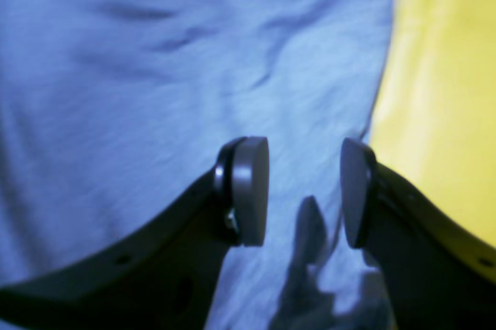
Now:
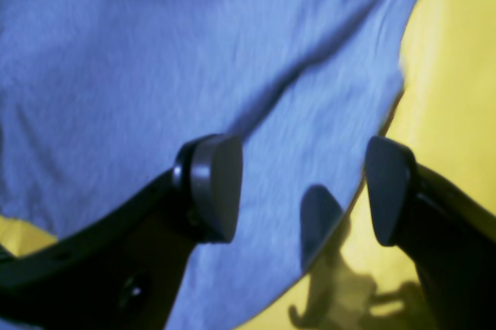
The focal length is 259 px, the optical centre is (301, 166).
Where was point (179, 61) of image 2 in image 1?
[170, 135]
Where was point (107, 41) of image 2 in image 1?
[89, 92]
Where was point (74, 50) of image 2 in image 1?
[46, 92]
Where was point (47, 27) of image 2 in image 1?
[16, 55]
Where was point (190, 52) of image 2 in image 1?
[184, 128]
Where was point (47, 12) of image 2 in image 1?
[20, 39]
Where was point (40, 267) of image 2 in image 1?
on the gripper
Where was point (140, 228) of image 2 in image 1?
on the gripper
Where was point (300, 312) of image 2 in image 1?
out of view
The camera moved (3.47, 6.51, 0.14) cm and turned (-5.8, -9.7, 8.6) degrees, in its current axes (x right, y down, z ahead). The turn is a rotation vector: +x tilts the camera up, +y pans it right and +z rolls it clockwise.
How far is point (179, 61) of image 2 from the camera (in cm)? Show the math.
Same point in image 1: (170, 135)
Lens distortion: small
With the camera's turn undone = (170, 135) rotated by (5.8, 9.7, -8.6) degrees = (215, 127)
Disparity in y = 127 − 61 = 66 px
Pixels from centre = 127 − 166 = -39 px
Depth = (focal length × move down − pixels from centre × move ahead) / disparity = (259 × 6.51 − (-39) × 0.14) / 66 = (1686.09 − (-5.46)) / 66 = 1691.55 / 66 = 25.6 cm
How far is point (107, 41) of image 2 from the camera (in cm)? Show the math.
Same point in image 1: (89, 92)
Lens distortion: small
With the camera's turn undone = (89, 92) rotated by (5.8, 9.7, -8.6) degrees = (140, 100)
Disparity in y = 100 − 41 = 59 px
Pixels from centre = 100 − 166 = -66 px
Depth = (focal length × move down − pixels from centre × move ahead) / disparity = (259 × 6.51 − (-66) × 0.14) / 59 = (1686.09 − (-9.24)) / 59 = 1695.33 / 59 = 28.7 cm
